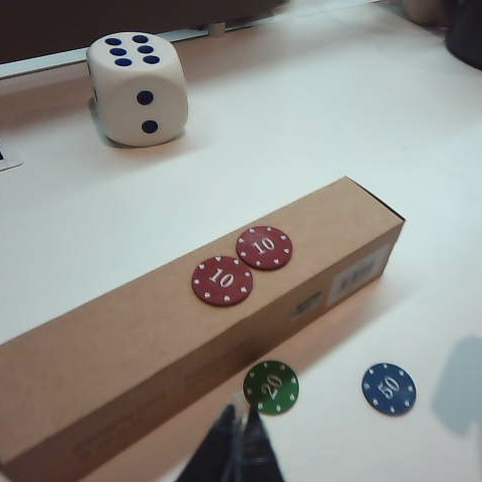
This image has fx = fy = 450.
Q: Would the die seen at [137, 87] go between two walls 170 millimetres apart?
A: yes
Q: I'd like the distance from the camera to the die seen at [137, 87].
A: Looks like 16.5 inches.
